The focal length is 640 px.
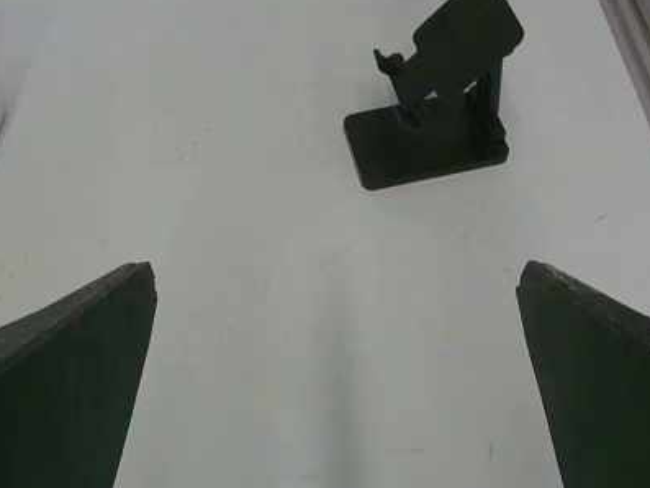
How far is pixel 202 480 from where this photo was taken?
371 millimetres

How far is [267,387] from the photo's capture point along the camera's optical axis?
1.299 ft

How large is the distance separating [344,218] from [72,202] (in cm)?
20.0

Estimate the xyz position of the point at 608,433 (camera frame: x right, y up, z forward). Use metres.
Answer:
(0.045, -0.030, 0.102)

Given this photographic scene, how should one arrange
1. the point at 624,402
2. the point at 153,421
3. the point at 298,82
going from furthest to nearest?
the point at 298,82 → the point at 153,421 → the point at 624,402

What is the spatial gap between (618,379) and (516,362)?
31.1 centimetres

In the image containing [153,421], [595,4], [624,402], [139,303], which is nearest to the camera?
[624,402]

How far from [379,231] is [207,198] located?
128 mm

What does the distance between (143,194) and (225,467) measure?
0.679 feet

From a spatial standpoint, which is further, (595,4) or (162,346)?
(595,4)

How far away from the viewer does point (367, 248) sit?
442 mm

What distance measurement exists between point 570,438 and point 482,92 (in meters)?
0.382

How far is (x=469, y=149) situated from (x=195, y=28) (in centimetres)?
26.9

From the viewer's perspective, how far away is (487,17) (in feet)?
1.266

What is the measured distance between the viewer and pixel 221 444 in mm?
380

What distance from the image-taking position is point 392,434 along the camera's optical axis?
0.378 meters

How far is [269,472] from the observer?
14.60 inches

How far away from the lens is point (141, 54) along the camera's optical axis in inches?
21.52

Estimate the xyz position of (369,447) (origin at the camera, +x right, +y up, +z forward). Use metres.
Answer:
(0.026, -0.117, 0.375)

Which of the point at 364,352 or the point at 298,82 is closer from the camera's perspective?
the point at 364,352

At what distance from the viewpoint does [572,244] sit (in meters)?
0.435

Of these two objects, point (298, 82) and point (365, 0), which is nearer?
point (298, 82)

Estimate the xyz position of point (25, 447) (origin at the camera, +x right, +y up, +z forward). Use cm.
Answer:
(-4.3, -2.9, 9.3)
